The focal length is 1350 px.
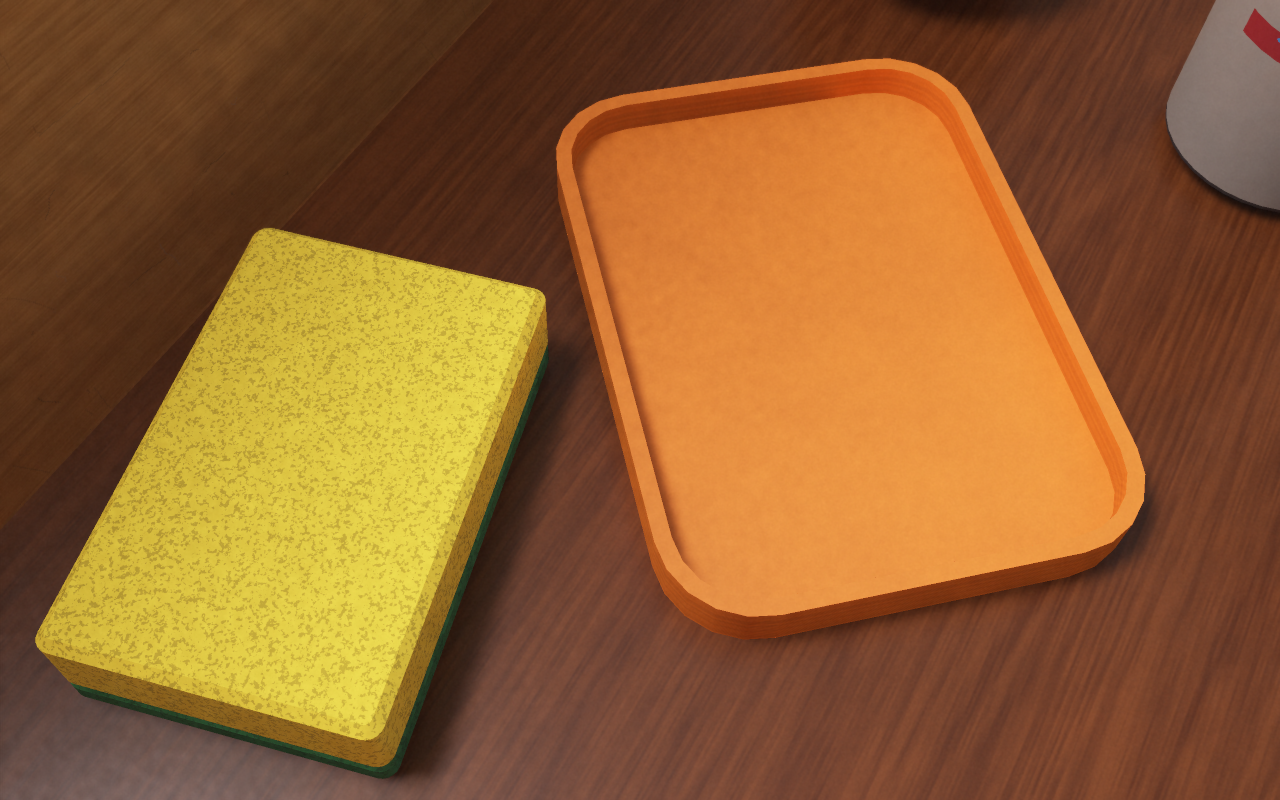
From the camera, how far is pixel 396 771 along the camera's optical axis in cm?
25.1

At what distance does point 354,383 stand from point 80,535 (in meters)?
0.066

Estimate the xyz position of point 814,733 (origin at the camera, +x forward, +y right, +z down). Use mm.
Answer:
(259, 33, 64)

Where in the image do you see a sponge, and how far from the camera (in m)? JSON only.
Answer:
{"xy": [307, 503], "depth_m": 0.254}

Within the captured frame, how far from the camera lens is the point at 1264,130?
1.019ft

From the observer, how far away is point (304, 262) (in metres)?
0.285

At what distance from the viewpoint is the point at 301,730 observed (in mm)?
237

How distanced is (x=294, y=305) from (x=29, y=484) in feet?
0.546

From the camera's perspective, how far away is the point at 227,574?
246 millimetres

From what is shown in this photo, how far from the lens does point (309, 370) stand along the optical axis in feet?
0.887

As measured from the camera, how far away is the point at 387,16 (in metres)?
0.458

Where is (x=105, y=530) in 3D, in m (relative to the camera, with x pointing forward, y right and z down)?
(0.250, -0.099, 0.024)

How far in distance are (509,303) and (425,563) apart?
0.061 metres

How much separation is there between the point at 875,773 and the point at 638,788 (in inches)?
1.77

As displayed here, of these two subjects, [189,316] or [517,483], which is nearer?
[517,483]

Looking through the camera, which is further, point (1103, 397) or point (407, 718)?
point (1103, 397)

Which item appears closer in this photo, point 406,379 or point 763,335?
point 406,379

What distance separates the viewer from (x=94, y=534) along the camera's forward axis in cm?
25.0
